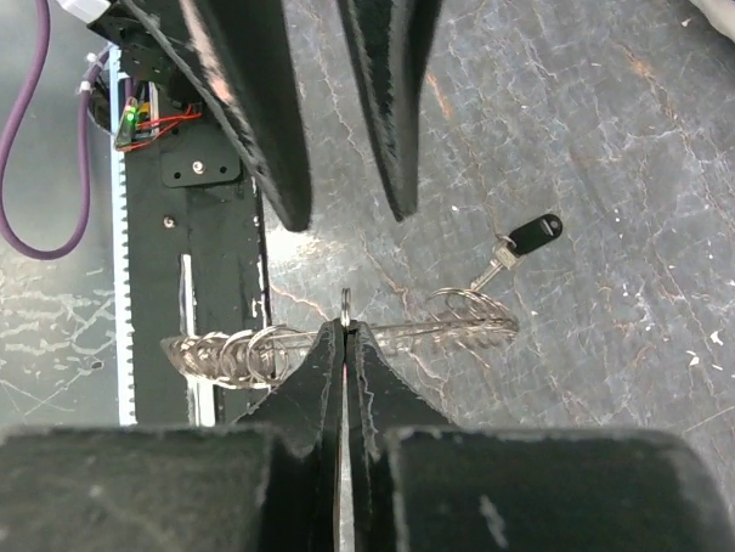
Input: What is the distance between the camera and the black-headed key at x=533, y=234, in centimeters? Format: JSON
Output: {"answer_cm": 43}
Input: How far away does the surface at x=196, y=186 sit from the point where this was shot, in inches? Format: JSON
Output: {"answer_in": 17}
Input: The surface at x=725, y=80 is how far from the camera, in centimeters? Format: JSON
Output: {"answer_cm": 44}
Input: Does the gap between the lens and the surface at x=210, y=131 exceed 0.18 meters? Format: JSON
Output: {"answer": true}
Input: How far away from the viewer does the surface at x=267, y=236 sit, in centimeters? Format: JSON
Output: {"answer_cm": 44}
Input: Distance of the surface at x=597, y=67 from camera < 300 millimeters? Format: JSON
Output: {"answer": false}
